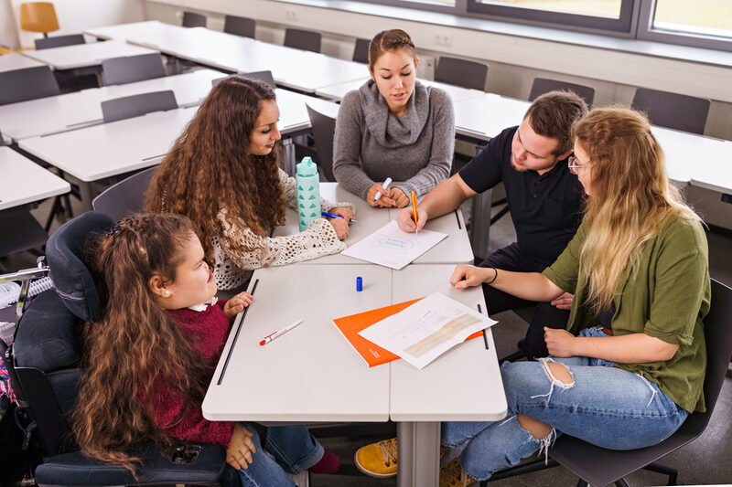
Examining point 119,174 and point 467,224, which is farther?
point 467,224

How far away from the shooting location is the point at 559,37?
4.22 m

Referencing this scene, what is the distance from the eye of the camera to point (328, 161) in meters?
2.98

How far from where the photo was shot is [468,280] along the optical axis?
1812 millimetres

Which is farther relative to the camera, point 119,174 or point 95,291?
point 119,174

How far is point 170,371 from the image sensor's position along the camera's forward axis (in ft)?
5.02

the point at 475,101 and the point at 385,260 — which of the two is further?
the point at 475,101

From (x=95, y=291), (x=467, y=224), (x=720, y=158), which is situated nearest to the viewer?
(x=95, y=291)

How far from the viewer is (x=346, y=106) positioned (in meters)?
2.50

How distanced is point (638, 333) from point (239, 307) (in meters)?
1.08

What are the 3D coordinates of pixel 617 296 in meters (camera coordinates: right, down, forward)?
(0.67, 0.14, 1.67)

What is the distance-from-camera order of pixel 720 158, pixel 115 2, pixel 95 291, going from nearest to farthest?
1. pixel 95 291
2. pixel 720 158
3. pixel 115 2

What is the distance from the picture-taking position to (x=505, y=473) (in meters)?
1.88

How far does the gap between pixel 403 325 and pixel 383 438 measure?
0.69 meters

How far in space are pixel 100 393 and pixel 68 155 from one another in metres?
1.86

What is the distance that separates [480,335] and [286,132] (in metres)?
2.01

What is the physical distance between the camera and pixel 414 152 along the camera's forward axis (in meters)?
2.54

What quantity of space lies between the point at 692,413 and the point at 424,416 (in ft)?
2.62

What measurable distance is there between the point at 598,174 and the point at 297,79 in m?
2.84

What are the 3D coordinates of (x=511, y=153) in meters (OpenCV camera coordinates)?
(0.51, -0.31, 2.17)

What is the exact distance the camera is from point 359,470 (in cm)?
209

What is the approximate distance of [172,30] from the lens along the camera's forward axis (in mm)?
5832

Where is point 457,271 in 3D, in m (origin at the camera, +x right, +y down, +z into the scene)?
(0.27, 0.08, 1.85)
